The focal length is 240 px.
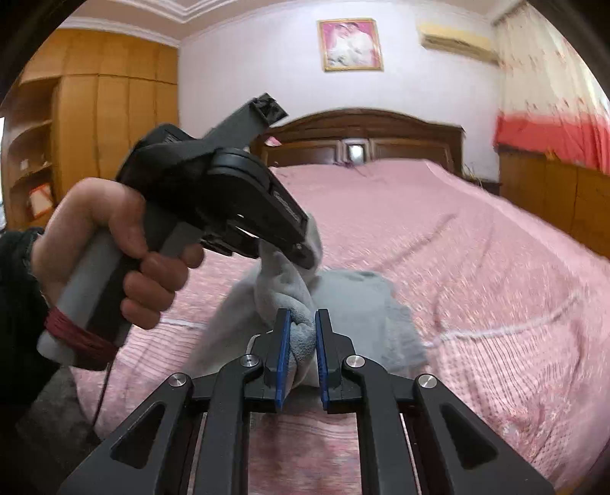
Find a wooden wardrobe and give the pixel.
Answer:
(95,133)

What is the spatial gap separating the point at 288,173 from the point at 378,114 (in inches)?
39.49

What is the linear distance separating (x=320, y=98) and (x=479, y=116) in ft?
5.21

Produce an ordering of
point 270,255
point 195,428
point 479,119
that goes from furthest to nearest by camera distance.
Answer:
point 479,119 > point 270,255 > point 195,428

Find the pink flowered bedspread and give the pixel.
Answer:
(457,247)

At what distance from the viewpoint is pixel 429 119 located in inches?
66.18

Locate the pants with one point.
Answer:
[366,304]

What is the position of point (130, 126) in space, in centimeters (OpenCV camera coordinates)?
(-194.2, -145.1, 179.7)

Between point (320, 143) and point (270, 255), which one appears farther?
point (320, 143)

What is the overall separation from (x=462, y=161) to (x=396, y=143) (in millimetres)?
685

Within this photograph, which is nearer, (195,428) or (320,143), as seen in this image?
(195,428)

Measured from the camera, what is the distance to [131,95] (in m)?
1.65

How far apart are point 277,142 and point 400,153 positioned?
110.6 centimetres

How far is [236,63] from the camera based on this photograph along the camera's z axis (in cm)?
178.1

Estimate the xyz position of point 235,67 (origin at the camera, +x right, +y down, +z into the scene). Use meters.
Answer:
(-0.724, -1.966, 1.807)

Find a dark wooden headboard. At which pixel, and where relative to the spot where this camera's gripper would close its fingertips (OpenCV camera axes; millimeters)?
(366, 133), offset (540, -1110, 1684)

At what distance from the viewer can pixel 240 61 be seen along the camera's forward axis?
1.76 m

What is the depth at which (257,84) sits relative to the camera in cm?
185.4

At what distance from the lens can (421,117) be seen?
5.557 feet

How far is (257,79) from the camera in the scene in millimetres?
1826

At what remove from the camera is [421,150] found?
5.726 feet
